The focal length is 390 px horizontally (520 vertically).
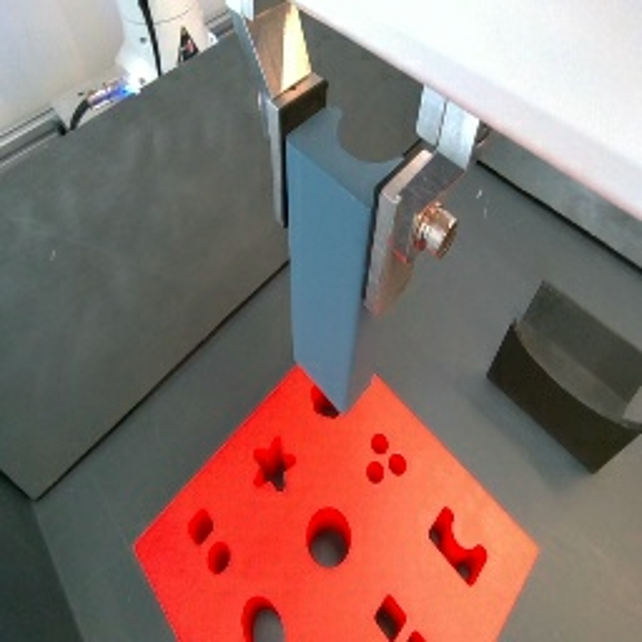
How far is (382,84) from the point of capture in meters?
0.549

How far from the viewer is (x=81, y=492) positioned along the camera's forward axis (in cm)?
38.3

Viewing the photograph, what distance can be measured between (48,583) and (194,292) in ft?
0.792

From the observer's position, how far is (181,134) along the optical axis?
429 millimetres

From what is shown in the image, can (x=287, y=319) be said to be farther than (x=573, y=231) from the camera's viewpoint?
No

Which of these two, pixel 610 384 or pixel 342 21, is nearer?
pixel 342 21

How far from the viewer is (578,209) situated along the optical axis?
1.689ft

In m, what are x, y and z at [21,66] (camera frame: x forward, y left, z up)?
(0.638, 0.478, 0.316)

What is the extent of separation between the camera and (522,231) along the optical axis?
20.47 inches

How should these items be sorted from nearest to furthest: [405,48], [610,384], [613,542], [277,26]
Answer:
[405,48] < [277,26] < [613,542] < [610,384]

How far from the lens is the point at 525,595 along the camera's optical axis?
329 millimetres

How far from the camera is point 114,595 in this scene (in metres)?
0.341

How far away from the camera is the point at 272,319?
1.536 feet

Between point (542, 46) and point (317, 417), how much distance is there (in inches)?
12.16

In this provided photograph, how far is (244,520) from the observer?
12.50 inches

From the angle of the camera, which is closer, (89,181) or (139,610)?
(139,610)

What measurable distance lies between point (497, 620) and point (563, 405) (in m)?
0.165

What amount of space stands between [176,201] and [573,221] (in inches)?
19.70

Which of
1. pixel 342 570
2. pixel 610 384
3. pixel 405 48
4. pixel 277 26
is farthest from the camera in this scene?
pixel 610 384

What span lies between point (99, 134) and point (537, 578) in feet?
1.687

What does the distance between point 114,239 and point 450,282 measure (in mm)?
384

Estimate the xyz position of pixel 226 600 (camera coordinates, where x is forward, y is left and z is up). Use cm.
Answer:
(29.1, 6.5, -15.5)

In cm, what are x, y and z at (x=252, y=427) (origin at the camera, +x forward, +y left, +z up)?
(35.4, 5.5, -7.0)
